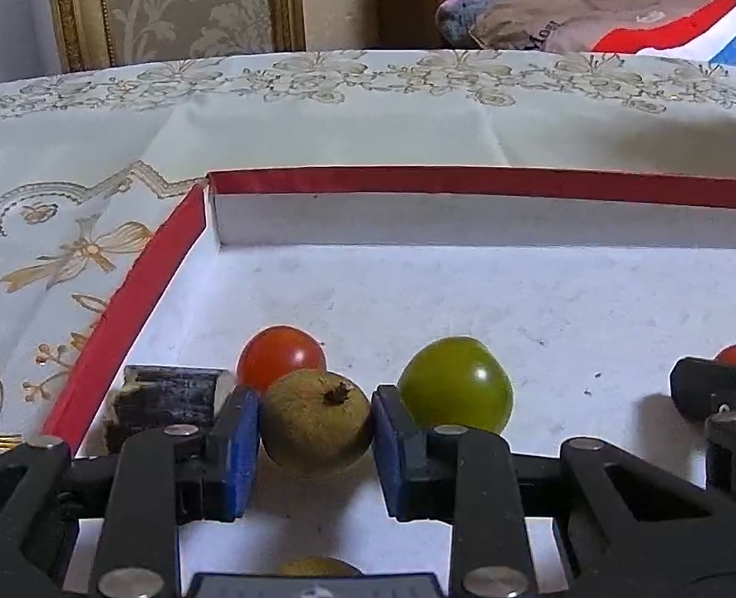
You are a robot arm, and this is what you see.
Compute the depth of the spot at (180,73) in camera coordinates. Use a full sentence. Relative to the camera, the spot at (180,73) sits at a depth of 48.6 cm.
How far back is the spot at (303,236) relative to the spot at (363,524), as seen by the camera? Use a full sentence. The distance from the camera to the spot at (303,236) exceeds that to the spot at (363,524) by 9.9 cm.
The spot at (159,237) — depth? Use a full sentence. By my estimate, the spot at (159,237) is 21.0 cm from the camera.
